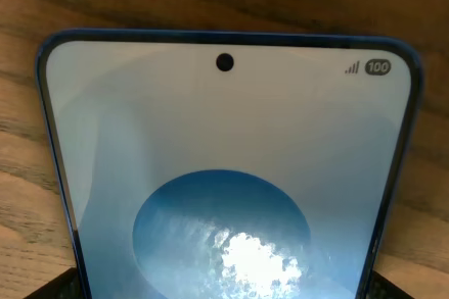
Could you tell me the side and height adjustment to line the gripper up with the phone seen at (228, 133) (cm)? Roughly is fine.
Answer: Move 0 cm to the right and 5 cm up.
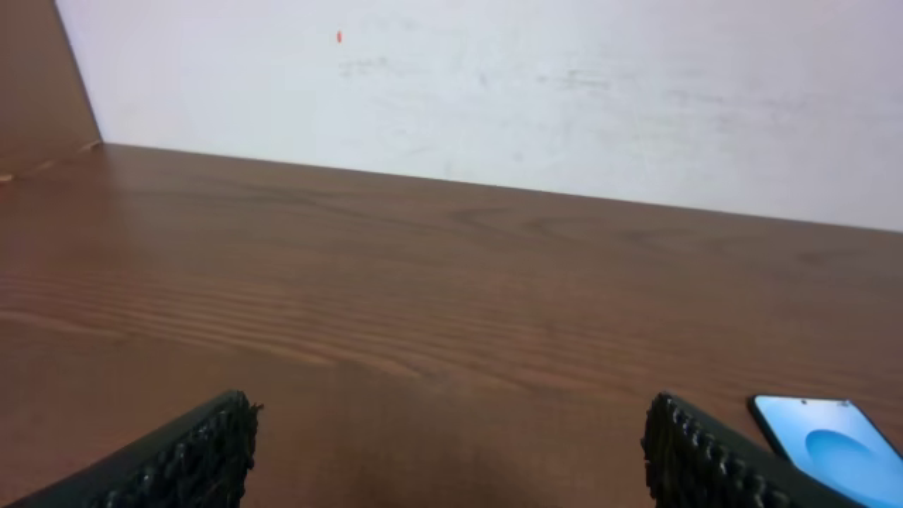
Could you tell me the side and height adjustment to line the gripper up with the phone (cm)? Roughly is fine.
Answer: Move 24 cm to the right and 16 cm down.
